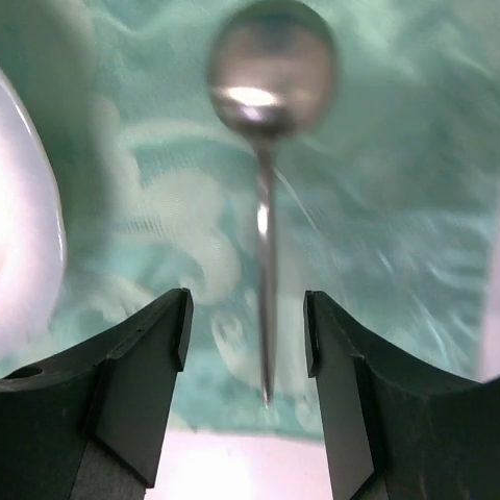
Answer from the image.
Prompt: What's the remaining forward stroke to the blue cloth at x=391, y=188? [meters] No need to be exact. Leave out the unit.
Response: 0.04

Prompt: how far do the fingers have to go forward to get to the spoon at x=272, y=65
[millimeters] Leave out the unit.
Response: 68

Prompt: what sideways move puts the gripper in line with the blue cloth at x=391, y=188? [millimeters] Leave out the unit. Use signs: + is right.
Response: +58

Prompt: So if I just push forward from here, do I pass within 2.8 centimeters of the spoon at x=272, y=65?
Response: no

